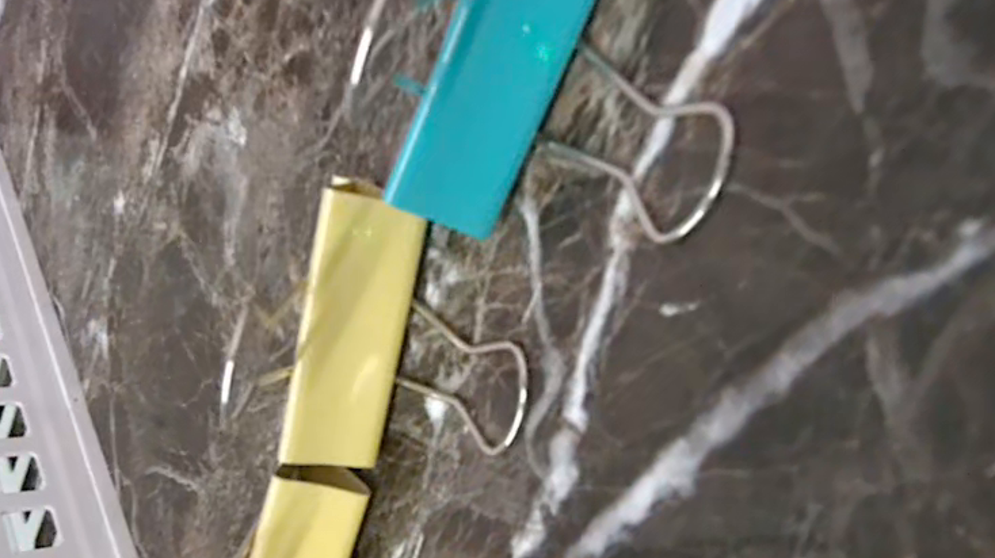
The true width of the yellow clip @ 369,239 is 2 cm.
